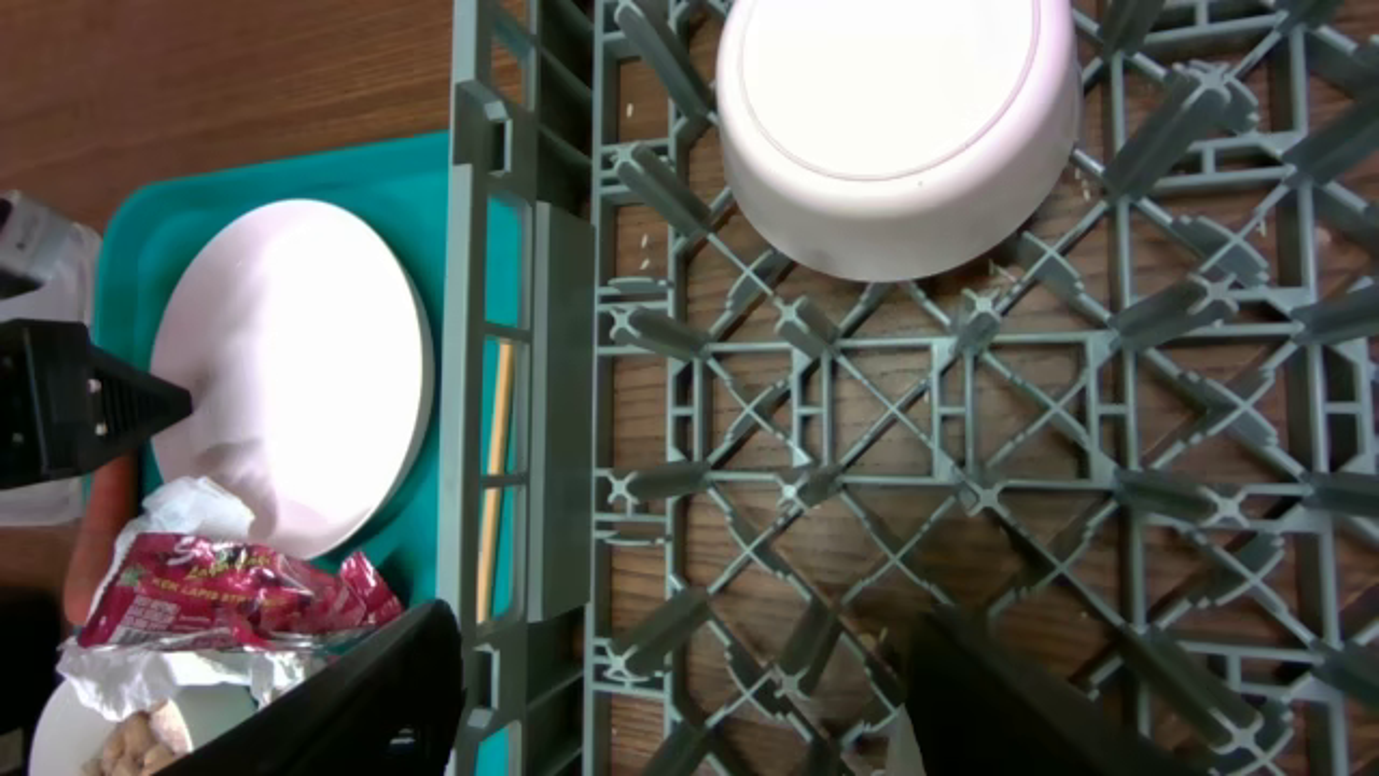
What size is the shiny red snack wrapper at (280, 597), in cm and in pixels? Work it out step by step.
Actual size ≈ 12.7 cm
Edge pixels: (107, 588), (399, 604)
Size in pixels = √((399 - 107)² + (604 - 588)²) = 292 px
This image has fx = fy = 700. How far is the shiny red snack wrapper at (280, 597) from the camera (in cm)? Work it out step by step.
Depth = focal length · actual size / size in pixels = 700 · 12.7 / 292 = 30.4 cm
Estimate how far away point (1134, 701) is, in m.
0.232
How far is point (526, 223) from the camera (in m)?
0.264
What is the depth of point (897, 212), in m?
0.195
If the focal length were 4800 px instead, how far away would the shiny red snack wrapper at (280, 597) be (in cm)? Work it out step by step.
Depth = focal length · actual size / size in pixels = 4800 · 12.7 / 292 = 208.8 cm
